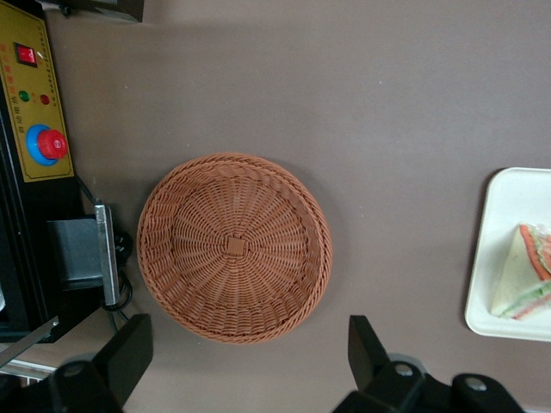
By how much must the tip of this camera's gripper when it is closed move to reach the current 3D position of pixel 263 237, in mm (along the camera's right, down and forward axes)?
(-10, -11, 356)

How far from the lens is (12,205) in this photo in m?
0.425

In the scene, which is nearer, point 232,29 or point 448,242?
point 232,29

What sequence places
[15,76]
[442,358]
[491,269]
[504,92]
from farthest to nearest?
[442,358] → [491,269] → [504,92] → [15,76]

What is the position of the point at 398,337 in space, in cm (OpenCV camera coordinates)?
(19.9, 21.0, 55.0)

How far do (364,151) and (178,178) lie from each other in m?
0.275

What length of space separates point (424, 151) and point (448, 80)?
10.1 cm

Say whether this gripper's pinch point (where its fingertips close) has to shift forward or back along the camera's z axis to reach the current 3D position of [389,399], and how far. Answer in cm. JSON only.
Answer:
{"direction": "back", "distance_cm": 7.7}

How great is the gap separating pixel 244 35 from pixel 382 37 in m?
0.194

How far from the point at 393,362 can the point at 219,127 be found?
0.457m

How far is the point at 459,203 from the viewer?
497 millimetres

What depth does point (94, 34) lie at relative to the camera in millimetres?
498

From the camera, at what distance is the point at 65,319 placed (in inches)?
19.22

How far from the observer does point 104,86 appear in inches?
20.18

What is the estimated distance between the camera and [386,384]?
9.6 centimetres

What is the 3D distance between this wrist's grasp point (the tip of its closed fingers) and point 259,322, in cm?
38.7

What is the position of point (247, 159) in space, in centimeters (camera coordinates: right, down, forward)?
(-4.2, -7.0, 45.7)

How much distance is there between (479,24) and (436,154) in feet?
0.584

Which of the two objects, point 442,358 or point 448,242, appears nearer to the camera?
point 448,242

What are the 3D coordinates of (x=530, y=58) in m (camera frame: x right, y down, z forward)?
(0.342, -0.206, 0.450)

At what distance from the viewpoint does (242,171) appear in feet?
1.593

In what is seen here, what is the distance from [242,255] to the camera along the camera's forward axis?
530 mm

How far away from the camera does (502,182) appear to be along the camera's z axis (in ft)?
1.581

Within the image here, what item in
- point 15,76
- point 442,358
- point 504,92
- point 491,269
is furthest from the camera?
point 442,358

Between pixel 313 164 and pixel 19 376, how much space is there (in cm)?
67.8

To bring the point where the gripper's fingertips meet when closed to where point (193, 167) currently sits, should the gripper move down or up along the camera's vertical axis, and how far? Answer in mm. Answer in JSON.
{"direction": "up", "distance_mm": 114}
